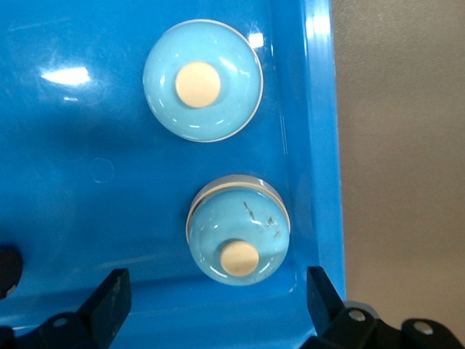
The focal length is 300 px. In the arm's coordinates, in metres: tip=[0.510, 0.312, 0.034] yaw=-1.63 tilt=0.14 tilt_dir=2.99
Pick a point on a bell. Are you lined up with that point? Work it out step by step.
Bell: pixel (238, 240)
Going straight down, the gripper lands at: (218, 273)
Gap right in the picture ≈ 0.011 m
Gap up in the picture ≈ 0.022 m
Picture right, in the arm's axes = (cos(yaw), sin(yaw)) = (cos(-1.63), sin(-1.63)) = (-0.059, -0.998)
Picture up, in the arm's axes = (-sin(yaw), cos(yaw)) = (0.998, -0.059)
Move = gap right · picture right + gap up · picture up = 0.011 · (-0.059, -0.998) + 0.022 · (0.998, -0.059) = (0.021, -0.012) m
New position = tip + move = (0.510, 0.312) + (0.021, -0.012) = (0.531, 0.300) m
Length of the move = √(0.021² + (-0.012)²) = 0.024 m
Lined up (within 0.02 m)? 0.024 ≥ 0.02, so no
